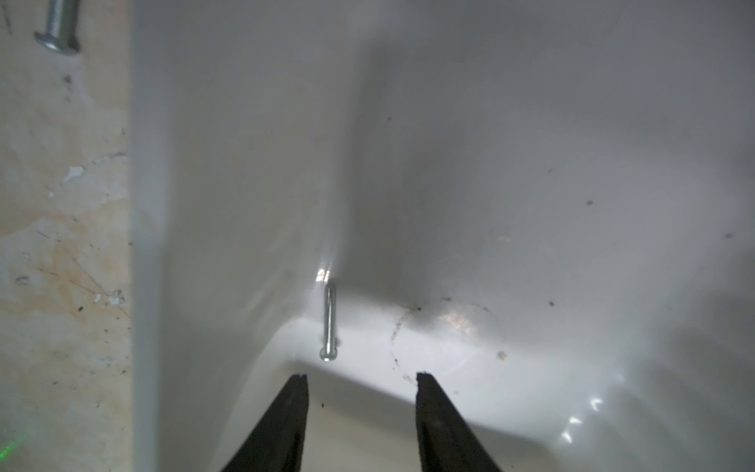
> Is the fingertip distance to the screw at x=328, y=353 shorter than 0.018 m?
no
